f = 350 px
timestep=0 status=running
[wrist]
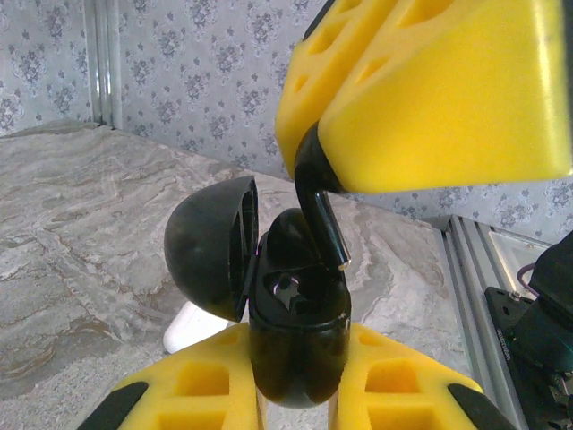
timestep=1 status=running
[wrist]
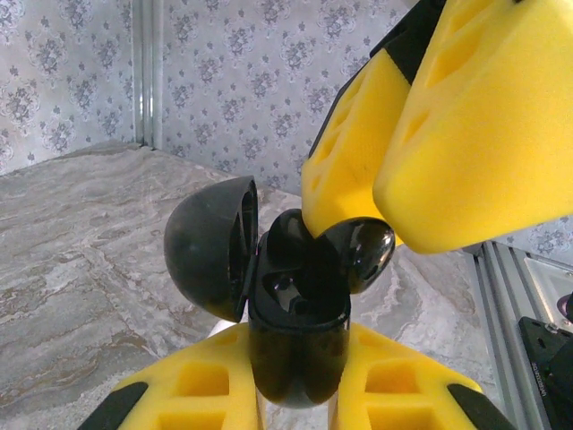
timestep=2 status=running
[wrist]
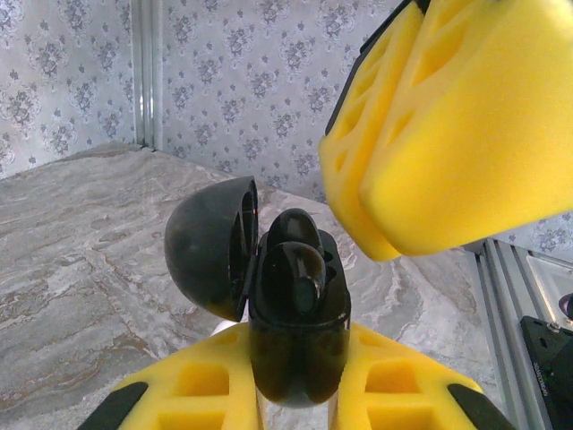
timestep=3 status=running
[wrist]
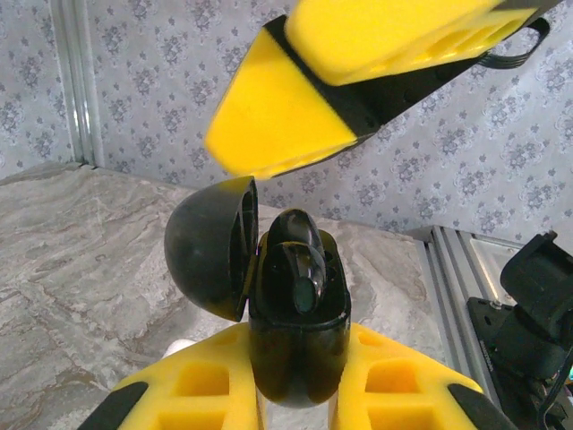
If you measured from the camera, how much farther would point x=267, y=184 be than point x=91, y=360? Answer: 0.382 m
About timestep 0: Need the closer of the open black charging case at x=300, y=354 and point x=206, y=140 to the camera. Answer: the open black charging case at x=300, y=354
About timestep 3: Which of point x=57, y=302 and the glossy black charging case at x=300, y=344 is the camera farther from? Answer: point x=57, y=302
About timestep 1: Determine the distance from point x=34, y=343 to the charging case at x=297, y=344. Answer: 0.333 m
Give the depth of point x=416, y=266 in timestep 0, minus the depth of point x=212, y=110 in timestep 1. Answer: -0.236 m
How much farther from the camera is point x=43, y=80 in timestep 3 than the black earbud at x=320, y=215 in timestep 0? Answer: 0.558 m
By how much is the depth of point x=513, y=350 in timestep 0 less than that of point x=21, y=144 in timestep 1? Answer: 0.172 m
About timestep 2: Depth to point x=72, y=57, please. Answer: 0.576 m
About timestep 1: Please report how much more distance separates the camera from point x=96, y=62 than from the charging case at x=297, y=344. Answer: 0.553 m
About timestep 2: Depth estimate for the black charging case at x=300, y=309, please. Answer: 0.064 m
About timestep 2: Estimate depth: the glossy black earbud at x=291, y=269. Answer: 0.064 m
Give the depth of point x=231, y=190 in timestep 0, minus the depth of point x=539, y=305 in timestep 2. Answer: -0.412 m
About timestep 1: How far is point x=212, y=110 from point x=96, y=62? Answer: 0.221 m
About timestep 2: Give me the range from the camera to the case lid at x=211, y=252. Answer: 0.069 m
